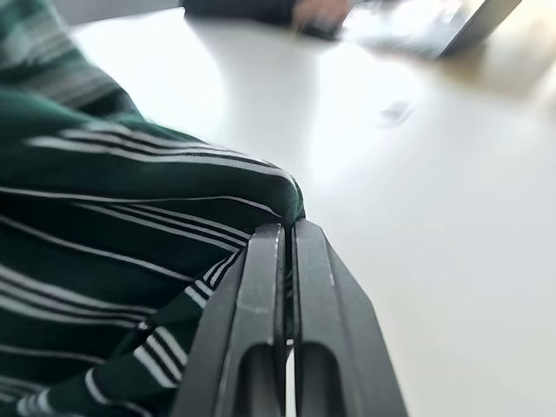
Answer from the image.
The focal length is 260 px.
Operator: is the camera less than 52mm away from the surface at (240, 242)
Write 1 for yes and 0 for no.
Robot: 0
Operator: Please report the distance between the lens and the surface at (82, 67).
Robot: Depth: 108mm.
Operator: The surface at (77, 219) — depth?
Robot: Its depth is about 97mm.
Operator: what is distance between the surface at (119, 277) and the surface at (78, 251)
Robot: Best guess: 18mm.
